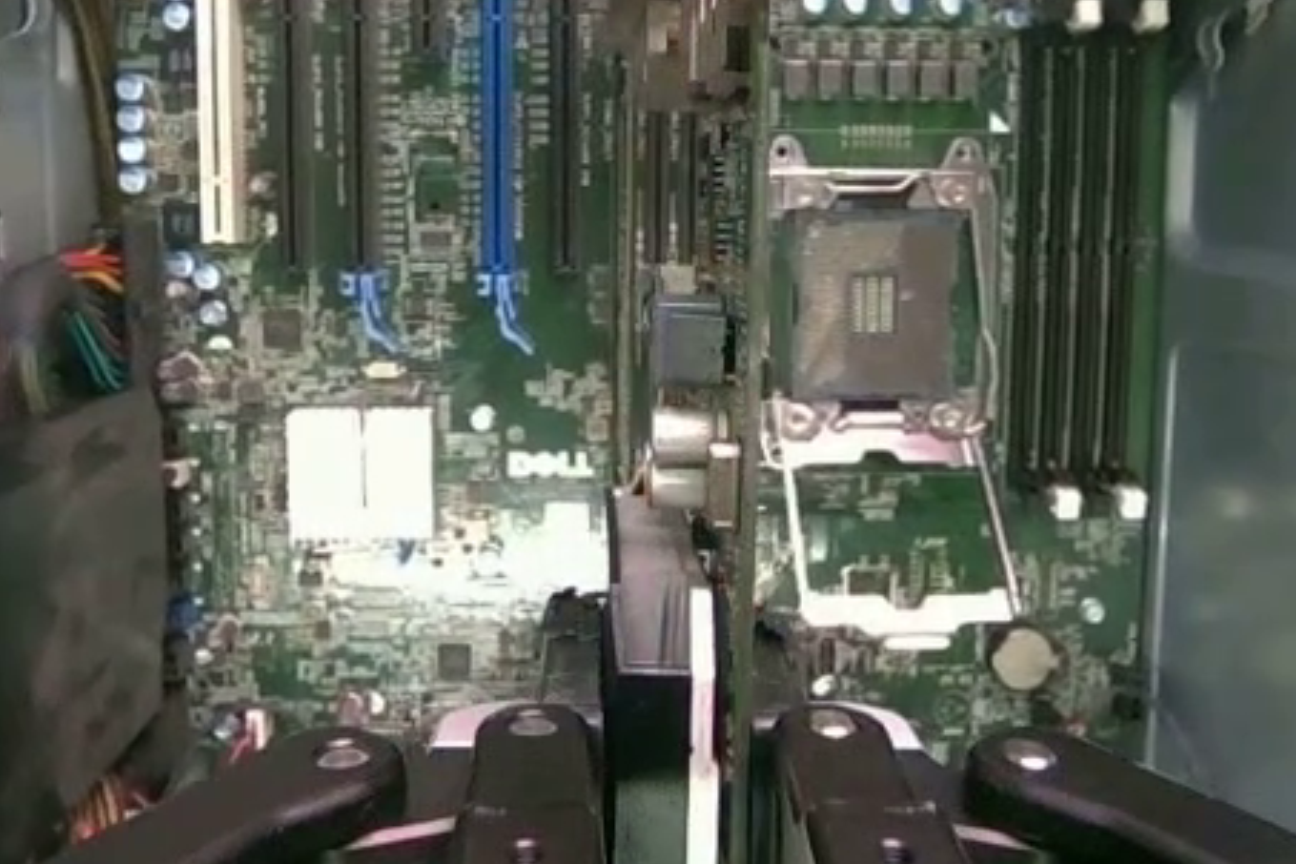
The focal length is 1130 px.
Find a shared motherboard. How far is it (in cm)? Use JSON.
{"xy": [467, 304], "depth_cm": 34.6}
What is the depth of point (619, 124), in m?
0.342
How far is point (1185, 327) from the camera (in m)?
0.340
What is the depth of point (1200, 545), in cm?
33.1
